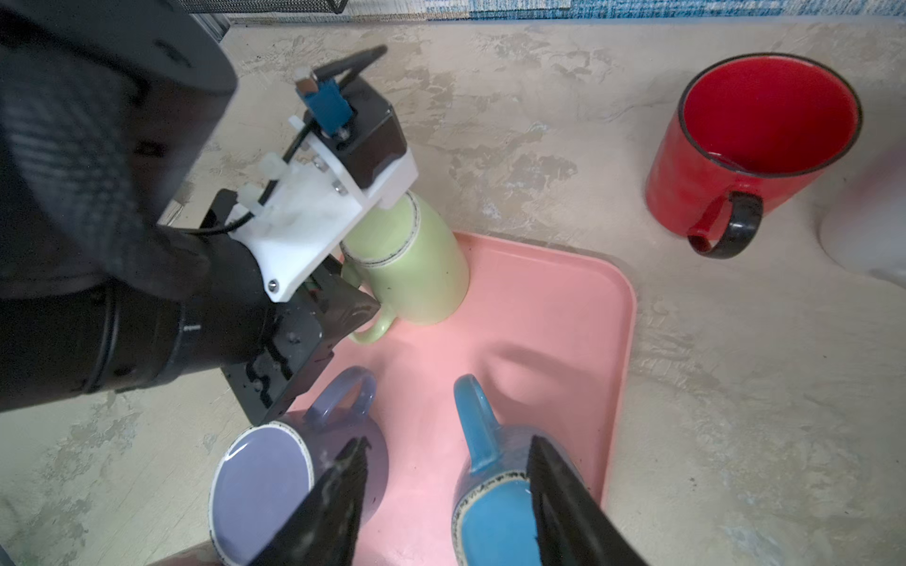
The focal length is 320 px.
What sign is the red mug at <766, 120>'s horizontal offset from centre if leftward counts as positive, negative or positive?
negative
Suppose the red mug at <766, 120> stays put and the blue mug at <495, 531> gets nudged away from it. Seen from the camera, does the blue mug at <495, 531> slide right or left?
left
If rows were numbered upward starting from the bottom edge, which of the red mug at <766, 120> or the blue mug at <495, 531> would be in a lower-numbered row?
the blue mug
